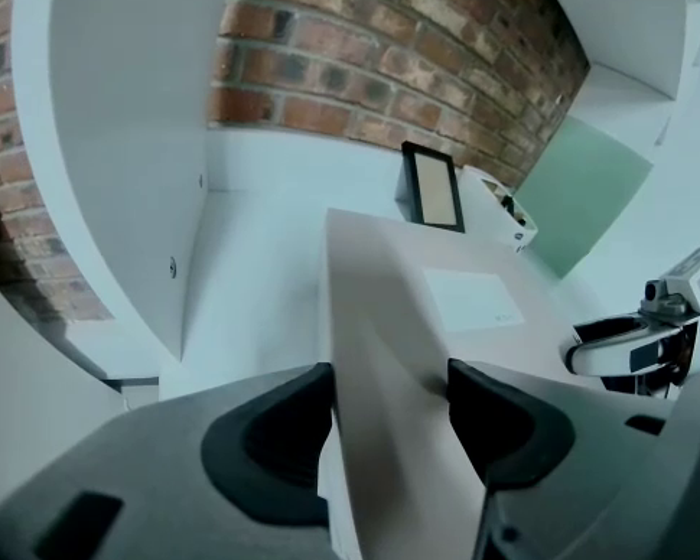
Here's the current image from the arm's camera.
* **the spot at [222, 194] camera depth:** 267 mm.
* **less depth (the spot at [244, 338] vs the spot at [510, 201]):** The spot at [244, 338].
* **the spot at [429, 406] distance from lens:** 92 mm.
* **the spot at [204, 130] or the spot at [511, 75] in front:** The spot at [204, 130].
* **depth at the spot at [329, 202]:** 312 mm.
